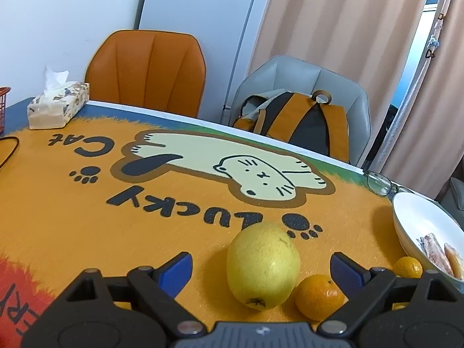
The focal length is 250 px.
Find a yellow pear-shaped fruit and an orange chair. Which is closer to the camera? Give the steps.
Yellow pear-shaped fruit: at (262, 267), depth ≈ 17.0 cm
Orange chair: at (148, 71), depth ≈ 80.7 cm
Depths: 17.0 < 80.7
Answer: yellow pear-shaped fruit
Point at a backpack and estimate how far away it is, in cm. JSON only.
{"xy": [298, 121], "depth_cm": 70.2}
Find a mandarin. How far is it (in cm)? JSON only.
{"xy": [318, 295], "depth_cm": 18.6}
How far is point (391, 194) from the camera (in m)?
0.457
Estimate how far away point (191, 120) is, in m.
0.465
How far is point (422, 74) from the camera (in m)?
1.207
